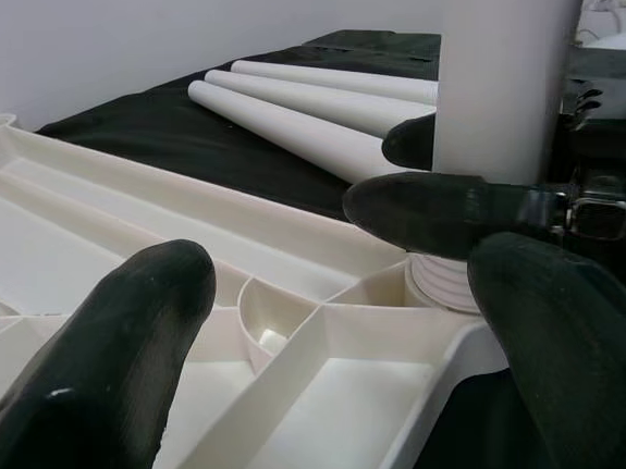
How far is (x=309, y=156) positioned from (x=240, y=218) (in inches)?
3.65

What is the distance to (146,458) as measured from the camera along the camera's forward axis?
0.066m

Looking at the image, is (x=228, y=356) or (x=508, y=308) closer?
(x=508, y=308)

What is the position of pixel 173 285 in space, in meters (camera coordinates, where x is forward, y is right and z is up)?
(0.078, -0.025, -0.009)

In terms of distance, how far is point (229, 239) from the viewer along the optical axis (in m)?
0.236

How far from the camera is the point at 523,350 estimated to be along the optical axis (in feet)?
0.262

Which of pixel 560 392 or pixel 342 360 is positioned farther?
pixel 342 360

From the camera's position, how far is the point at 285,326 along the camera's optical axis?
0.182 m

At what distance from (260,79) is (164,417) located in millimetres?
381

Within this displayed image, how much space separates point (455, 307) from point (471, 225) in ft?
0.127

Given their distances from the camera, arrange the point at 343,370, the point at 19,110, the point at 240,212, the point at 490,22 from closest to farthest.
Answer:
the point at 490,22
the point at 343,370
the point at 240,212
the point at 19,110

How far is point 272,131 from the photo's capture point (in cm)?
33.3

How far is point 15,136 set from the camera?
0.377 m

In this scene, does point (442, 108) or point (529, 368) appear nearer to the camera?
point (529, 368)

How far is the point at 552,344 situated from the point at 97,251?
244mm

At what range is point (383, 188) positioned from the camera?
0.128 meters

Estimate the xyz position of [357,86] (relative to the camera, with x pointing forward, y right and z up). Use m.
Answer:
(0.358, 0.036, 0.120)

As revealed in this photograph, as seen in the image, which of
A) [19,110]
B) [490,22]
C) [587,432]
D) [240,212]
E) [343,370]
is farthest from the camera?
[19,110]

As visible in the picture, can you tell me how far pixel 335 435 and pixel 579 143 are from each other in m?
0.112

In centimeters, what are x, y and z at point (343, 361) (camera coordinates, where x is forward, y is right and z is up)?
(16.2, 1.1, -4.6)

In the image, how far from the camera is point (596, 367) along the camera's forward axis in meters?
0.063

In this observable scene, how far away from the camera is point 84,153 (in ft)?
1.020
